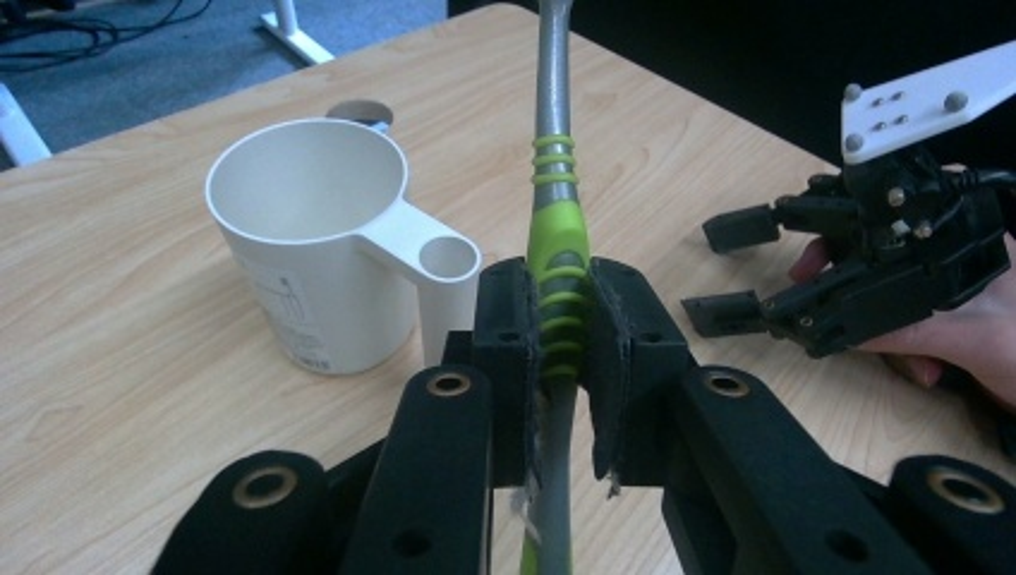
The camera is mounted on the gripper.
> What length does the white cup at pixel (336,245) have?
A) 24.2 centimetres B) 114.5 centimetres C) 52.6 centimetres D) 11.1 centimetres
D
